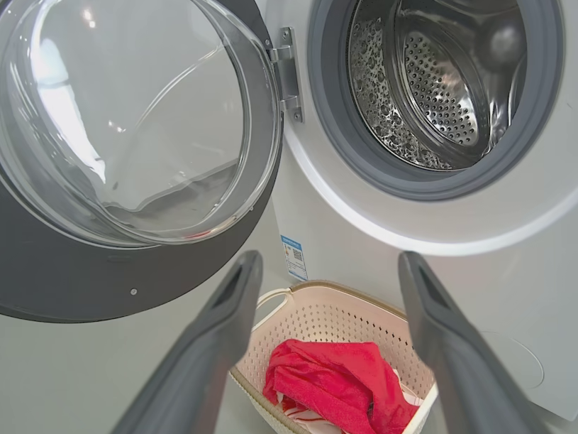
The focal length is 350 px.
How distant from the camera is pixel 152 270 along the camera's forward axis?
40.2cm

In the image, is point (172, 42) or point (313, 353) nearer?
point (172, 42)

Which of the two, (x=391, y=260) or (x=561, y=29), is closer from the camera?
(x=561, y=29)

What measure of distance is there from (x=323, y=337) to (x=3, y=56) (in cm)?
54.5

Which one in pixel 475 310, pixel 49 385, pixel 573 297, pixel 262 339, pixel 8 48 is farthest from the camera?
pixel 49 385

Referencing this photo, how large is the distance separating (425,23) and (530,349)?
636 mm

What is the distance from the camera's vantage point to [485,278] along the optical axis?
44.0 cm

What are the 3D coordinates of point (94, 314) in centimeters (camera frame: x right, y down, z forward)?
(-20.0, 10.0, 36.1)

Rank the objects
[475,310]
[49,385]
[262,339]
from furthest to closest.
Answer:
[49,385]
[262,339]
[475,310]

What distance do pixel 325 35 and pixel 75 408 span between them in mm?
749

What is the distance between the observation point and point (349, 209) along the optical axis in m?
0.579

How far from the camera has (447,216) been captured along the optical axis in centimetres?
46.4

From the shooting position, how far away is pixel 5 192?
0.313 meters

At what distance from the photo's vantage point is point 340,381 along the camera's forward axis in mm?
462

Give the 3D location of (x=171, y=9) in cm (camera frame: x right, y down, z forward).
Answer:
(-11.7, -20.7, 38.0)

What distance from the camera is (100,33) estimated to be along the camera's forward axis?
1.149ft

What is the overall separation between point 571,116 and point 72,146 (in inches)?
18.93

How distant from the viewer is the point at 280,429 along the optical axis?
1.481 feet

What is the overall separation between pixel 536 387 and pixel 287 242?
494mm

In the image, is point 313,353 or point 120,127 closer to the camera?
point 120,127

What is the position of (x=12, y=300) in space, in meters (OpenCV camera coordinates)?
(-0.243, 0.073, 0.310)

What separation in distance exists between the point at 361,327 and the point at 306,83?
1.300 feet

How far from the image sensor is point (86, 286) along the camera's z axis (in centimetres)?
35.6
